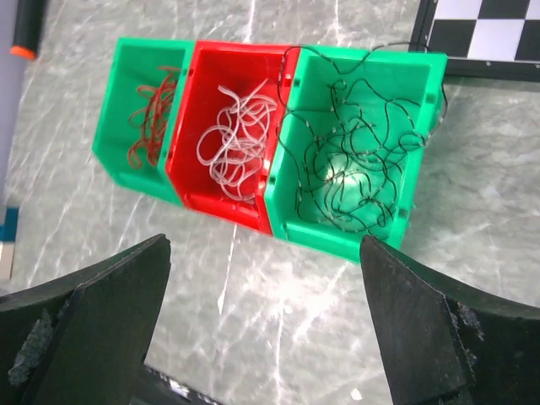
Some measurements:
[request] does the gripper need to shift right to line up with the chessboard seen at (488, 38)
Return a boolean.
[reply] true
[request] how far till the fingertips are even with the chessboard seen at (488, 38)
Answer in a sentence.
[reply] Along the tool axis, the chessboard seen at (488, 38) sits beyond the tool tip by 8.4 in.
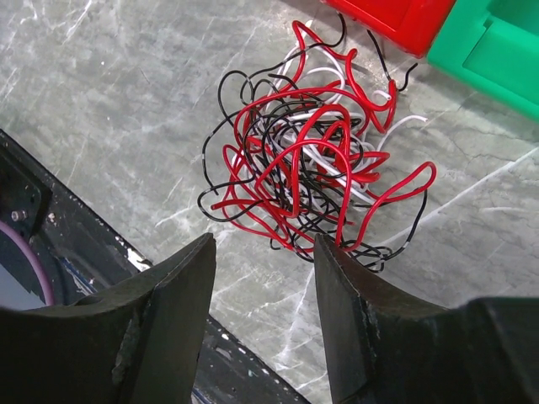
[request] does the gripper need to shift right to line up with the glossy red bin seen at (410, 23)
Return a boolean.
[reply] true
[request] how far till the fingertips are even with the glossy red bin seen at (410, 23)
Answer in a sentence.
[reply] Along the tool axis, the glossy red bin seen at (410, 23) sits beyond the tool tip by 2.7 in.
